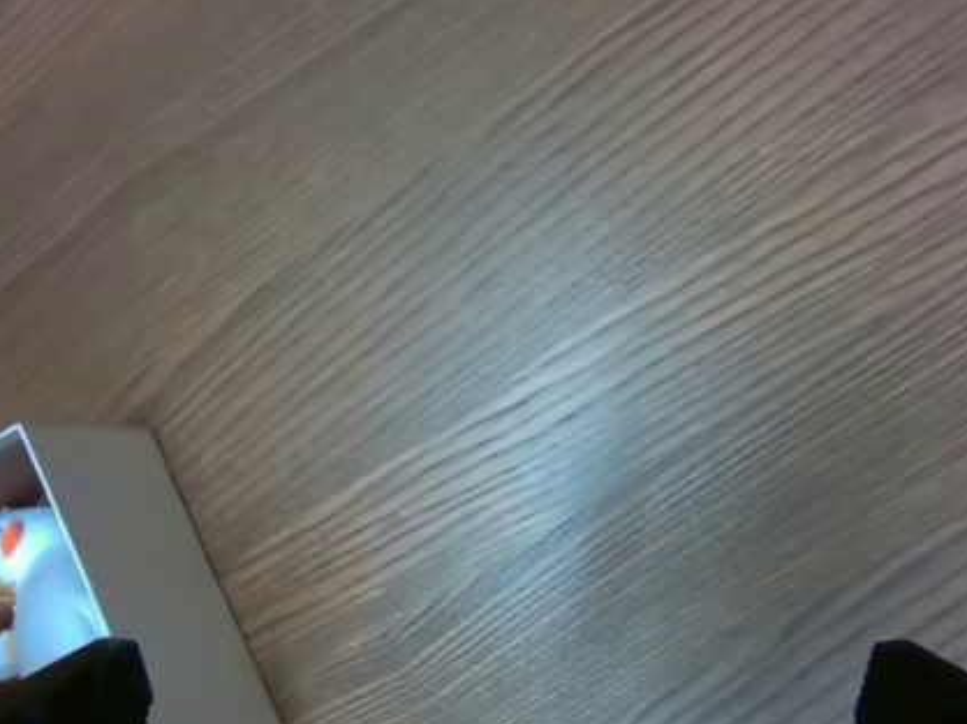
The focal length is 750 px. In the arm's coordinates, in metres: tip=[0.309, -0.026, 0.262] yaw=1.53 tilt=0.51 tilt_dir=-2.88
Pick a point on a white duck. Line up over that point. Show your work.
White duck: at (31, 602)
Going straight down, the gripper lands at: (589, 514)
Gap right in the image ≈ -0.253 m
Gap up in the image ≈ -0.040 m
Image right, in the arm's axes = (cos(yaw), sin(yaw)) = (cos(1.53), sin(1.53)) = (0.041, 0.999)
Image up, in the arm's axes = (-sin(yaw), cos(yaw)) = (-0.999, 0.041)
Move = gap right * image right + gap up * image up = -0.253 * (0.041, 0.999) + (-0.040) * (-0.999, 0.041) = (0.030, -0.254) m
Target = tip + move = (0.309, -0.026) + (0.030, -0.254) = (0.339, -0.280) m
Distance to move = sqrt(0.030^2 + (-0.254)^2) = 0.256 m
Lined up already (within 0.02 m)? 0.256 >= 0.02, so no
